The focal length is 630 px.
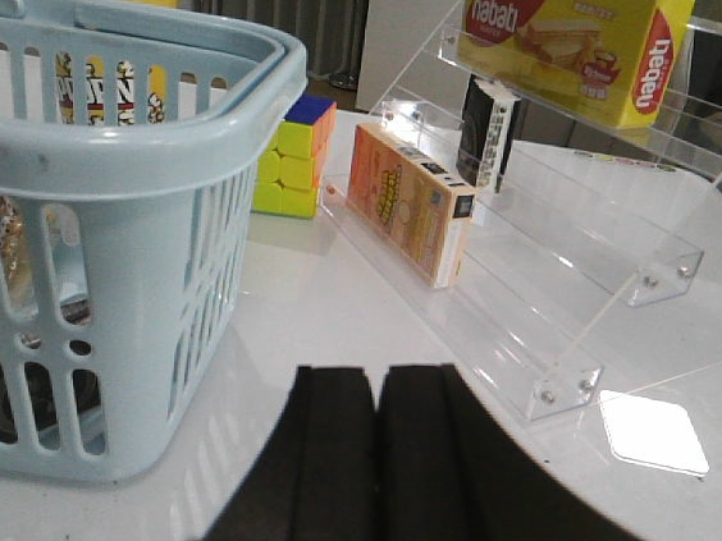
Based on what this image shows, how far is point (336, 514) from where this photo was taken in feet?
0.254

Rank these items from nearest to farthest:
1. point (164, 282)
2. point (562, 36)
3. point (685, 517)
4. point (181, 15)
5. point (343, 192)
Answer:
point (164, 282), point (685, 517), point (181, 15), point (562, 36), point (343, 192)

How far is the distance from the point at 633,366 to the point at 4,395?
38.8 centimetres

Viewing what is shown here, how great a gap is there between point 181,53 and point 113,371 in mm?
205

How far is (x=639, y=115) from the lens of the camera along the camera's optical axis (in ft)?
1.413

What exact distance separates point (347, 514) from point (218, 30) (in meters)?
0.344

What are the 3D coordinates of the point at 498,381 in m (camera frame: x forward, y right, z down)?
(0.415, 0.090, 0.072)

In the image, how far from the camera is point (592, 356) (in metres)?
0.454

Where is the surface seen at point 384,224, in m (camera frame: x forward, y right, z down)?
(0.541, 0.020, -0.040)

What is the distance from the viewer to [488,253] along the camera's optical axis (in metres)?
0.570

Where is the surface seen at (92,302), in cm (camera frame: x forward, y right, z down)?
(23.3, -9.8, 1.2)

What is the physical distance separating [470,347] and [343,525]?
0.377 metres

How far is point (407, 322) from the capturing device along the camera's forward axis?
459 millimetres

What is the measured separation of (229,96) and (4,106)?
0.761 ft

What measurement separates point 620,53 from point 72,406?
383 mm

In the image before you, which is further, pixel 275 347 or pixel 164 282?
pixel 275 347

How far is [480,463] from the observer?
0.083m

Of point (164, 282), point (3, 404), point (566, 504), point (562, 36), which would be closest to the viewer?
point (566, 504)

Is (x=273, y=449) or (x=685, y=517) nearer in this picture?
(x=273, y=449)

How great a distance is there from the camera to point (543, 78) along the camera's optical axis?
0.477 meters

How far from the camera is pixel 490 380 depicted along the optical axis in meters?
0.415

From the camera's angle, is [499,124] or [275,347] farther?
[499,124]

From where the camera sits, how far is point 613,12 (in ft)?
1.355
